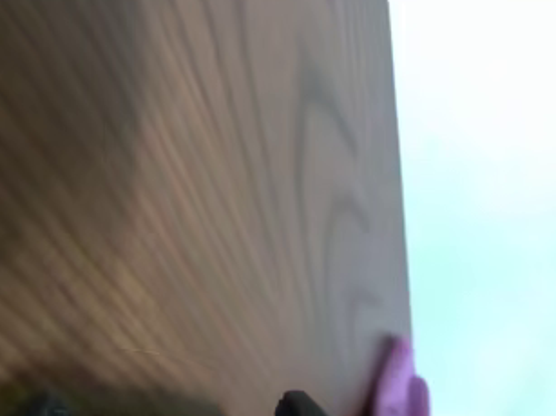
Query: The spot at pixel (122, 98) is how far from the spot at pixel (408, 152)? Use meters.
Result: roughly 0.354 m
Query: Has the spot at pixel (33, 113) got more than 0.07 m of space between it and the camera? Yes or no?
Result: yes
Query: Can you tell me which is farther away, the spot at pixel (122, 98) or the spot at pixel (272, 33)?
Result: Looks like the spot at pixel (272, 33).
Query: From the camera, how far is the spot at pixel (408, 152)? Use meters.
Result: It's 0.469 m away.
